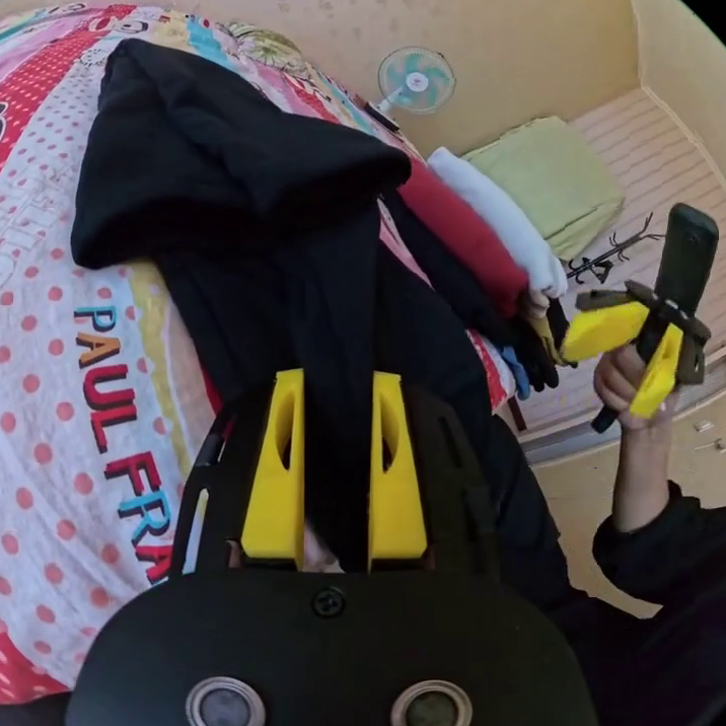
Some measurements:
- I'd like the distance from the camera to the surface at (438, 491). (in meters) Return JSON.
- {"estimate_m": 0.074}
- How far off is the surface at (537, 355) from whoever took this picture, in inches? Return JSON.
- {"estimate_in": 22.8}
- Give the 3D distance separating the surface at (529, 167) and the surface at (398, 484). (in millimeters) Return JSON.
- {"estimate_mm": 2400}
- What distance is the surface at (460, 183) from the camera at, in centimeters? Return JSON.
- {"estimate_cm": 45.1}
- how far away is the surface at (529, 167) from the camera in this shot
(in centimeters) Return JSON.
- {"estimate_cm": 158.8}
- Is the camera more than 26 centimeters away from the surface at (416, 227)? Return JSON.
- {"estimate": true}
